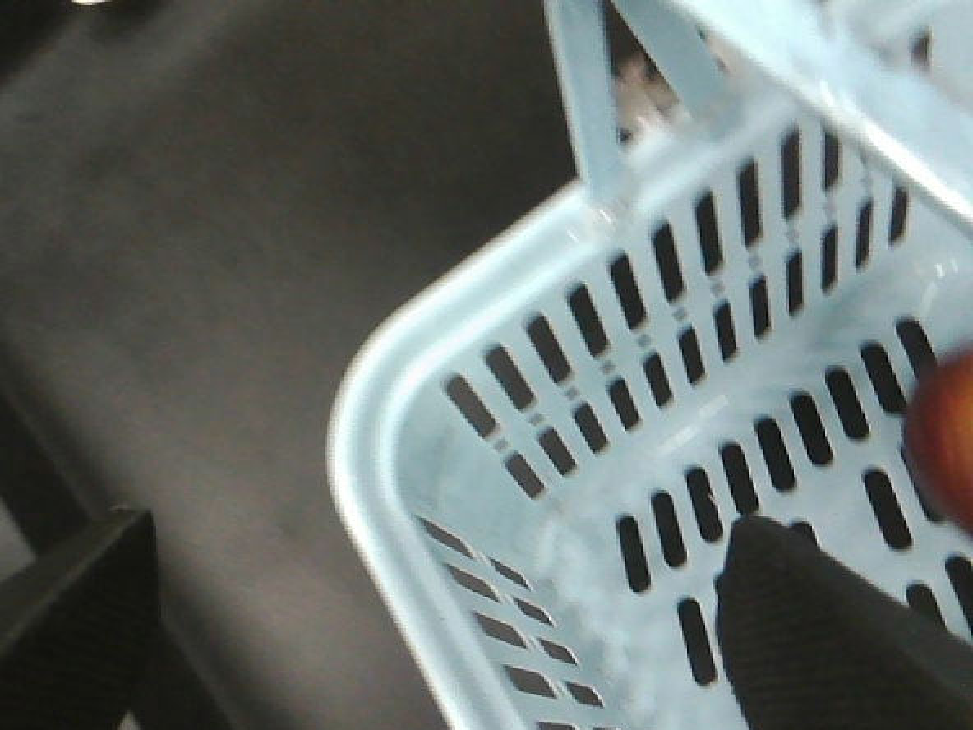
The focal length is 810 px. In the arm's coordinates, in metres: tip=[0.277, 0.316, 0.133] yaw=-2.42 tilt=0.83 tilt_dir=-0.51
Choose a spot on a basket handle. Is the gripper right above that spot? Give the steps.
Basket handle: pixel (668, 36)
Going straight down, the gripper lands at: (634, 658)
Offset right in the picture ≈ 0.040 m
Offset up in the picture ≈ 0.122 m
Picture right, in the arm's axes = (cos(yaw), sin(yaw)) = (cos(-2.42), sin(-2.42)) = (-0.751, -0.661)
Picture up, in the arm's axes = (-sin(yaw), cos(yaw)) = (0.661, -0.751)
Move = offset right × picture right + offset up × picture up = 0.040 × (-0.751, -0.661) + 0.122 × (0.661, -0.751) = (0.051, -0.118) m
Goal = tip + move = (0.277, 0.316) + (0.051, -0.118) = (0.328, 0.198) m
Length of the move = √(0.051² + (-0.118)²) = 0.129 m
Lined up (within 0.02 m)? 0.129 ≥ 0.02, so no
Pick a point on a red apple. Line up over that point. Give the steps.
Red apple: pixel (937, 428)
Going straight down, the gripper lands at: (634, 658)
Offset right in the picture ≈ 0.114 m
Offset up in the picture ≈ 0.075 m
Picture right, in the arm's axes = (cos(yaw), sin(yaw)) = (cos(-2.42), sin(-2.42)) = (-0.751, -0.661)
Picture up, in the arm's axes = (-sin(yaw), cos(yaw)) = (0.661, -0.751)
Move = offset right × picture right + offset up × picture up = 0.114 × (-0.751, -0.661) + 0.075 × (0.661, -0.751) = (-0.036, -0.132) m
Goal = tip + move = (0.277, 0.316) + (-0.036, -0.132) = (0.241, 0.184) m
Length of the move = √((-0.036)² + (-0.132)²) = 0.137 m
Already lined up (within 0.02 m)? 0.137 ≥ 0.02, so no
